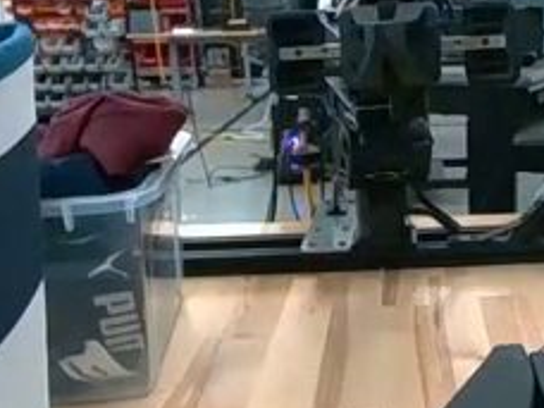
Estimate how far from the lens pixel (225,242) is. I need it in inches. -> Maybe 39 in.
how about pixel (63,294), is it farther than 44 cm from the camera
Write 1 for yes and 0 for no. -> 1
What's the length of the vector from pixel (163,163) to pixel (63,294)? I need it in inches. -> Best guess: 5 in.
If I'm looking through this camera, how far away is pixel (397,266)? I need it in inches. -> Roughly 37 in.
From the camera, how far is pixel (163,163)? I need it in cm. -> I'd estimate 69 cm.
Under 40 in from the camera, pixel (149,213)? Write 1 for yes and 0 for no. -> 1
